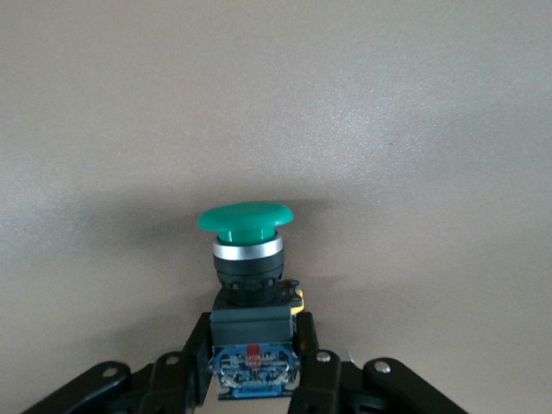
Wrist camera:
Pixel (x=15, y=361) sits 16.3 centimeters from the camera.
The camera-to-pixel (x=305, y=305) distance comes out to 15.8 centimeters.
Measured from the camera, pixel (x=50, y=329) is 16.1 centimeters away.
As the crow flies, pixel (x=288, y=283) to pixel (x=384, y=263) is 4.6 centimeters.
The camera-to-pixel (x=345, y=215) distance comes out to 15.3 centimeters.
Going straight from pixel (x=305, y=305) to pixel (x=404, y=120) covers 9.6 centimeters.
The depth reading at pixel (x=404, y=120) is 14.8 centimeters.
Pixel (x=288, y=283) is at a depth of 15.2 centimeters.
